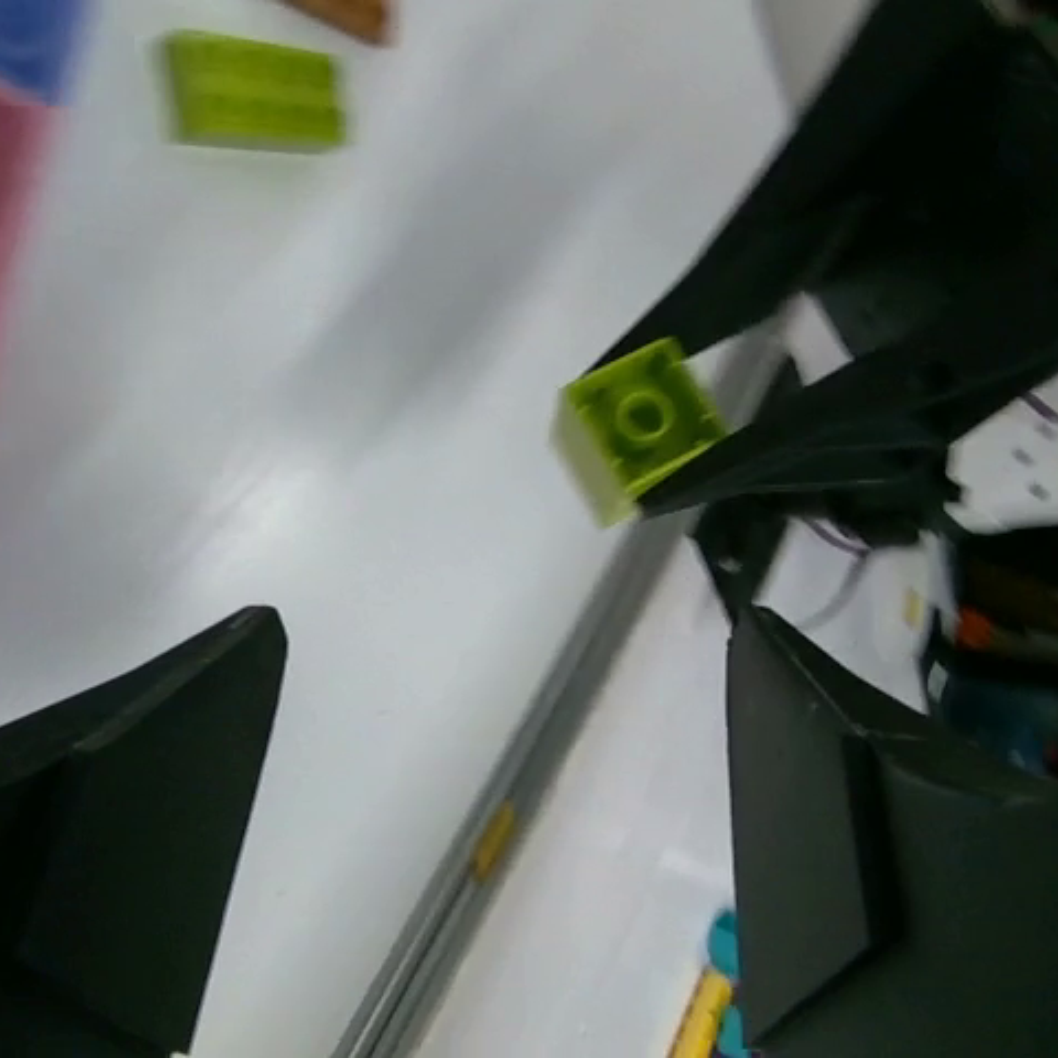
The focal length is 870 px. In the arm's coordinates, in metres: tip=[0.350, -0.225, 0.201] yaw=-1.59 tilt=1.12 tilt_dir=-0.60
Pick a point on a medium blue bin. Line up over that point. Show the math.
Medium blue bin: pixel (16, 38)
Where the gripper would land: (42, 573)
Error right in the image ≈ -0.022 m
Error up in the image ≈ 0.144 m
Image right, in the arm's axes = (cos(yaw), sin(yaw)) = (cos(-1.59), sin(-1.59)) = (-0.019, -1.000)
Image up, in the arm's axes = (-sin(yaw), cos(yaw)) = (1.000, -0.019)
Move = error right × image right + error up × image up = -0.022 × (-0.019, -1.000) + 0.144 × (1.000, -0.019) = (0.144, 0.019) m
Goal = tip + move = (0.350, -0.225) + (0.144, 0.019) = (0.494, -0.206) m
Distance to move = √(0.144² + 0.019²) = 0.145 m
Lined up before the move (within 0.02 m)? 0.145 ≥ 0.02, so no
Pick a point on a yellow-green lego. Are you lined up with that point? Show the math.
Yellow-green lego: pixel (633, 419)
Where the gripper would land: (42, 573)
Error right in the image ≈ 0.083 m
Error up in the image ≈ 0.046 m
Image right, in the arm's axes = (cos(yaw), sin(yaw)) = (cos(-1.59), sin(-1.59)) = (-0.019, -1.000)
Image up, in the arm's axes = (-sin(yaw), cos(yaw)) = (1.000, -0.019)
Move = error right × image right + error up × image up = 0.083 × (-0.019, -1.000) + 0.046 × (1.000, -0.019) = (0.044, -0.084) m
Goal = tip + move = (0.350, -0.225) + (0.044, -0.084) = (0.394, -0.309) m
Distance to move = √(0.044² + (-0.084)²) = 0.095 m
Lined up (within 0.02 m)? 0.095 ≥ 0.02, so no
